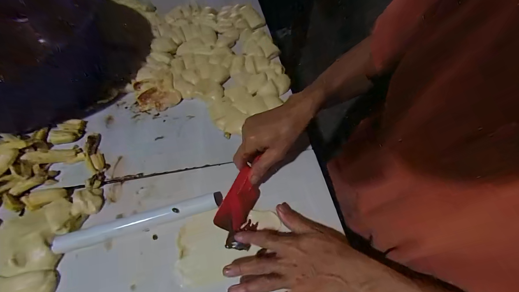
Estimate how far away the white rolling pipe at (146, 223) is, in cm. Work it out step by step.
Opposite edges: (51, 247), (222, 197)
Actual size: about 27.8 cm
Size in the image = sqrt((222 - 51)^2 + (247 - 197)^2) = 178 px
Focal length: about 230 px
Depth = focal length * actual size / size in the image = 230 * 27.8 / 178 = 35.9 cm
